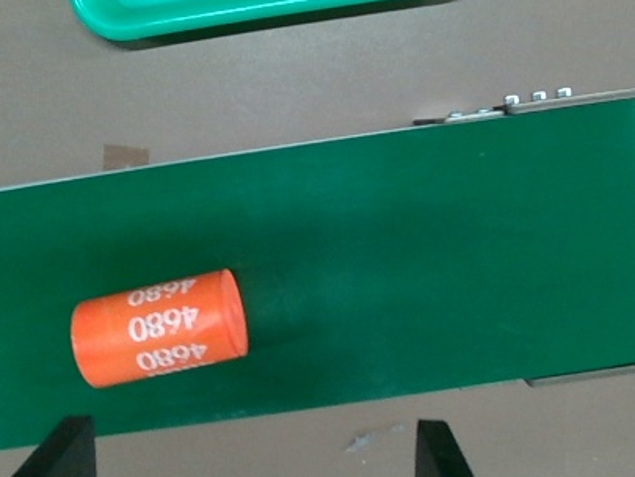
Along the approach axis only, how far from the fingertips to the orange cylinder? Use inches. 4.7 in
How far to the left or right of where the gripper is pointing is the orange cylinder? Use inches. left 1.9 in
